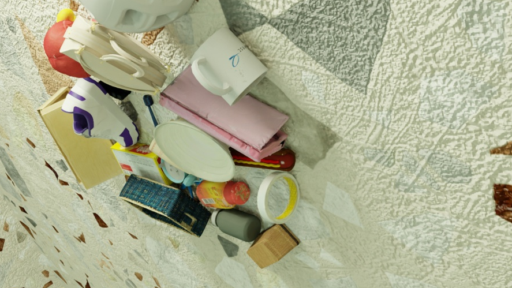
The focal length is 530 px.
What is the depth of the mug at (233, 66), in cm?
84.0
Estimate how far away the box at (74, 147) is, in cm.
143.2
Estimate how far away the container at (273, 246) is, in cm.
111.6
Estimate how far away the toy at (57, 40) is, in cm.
112.3
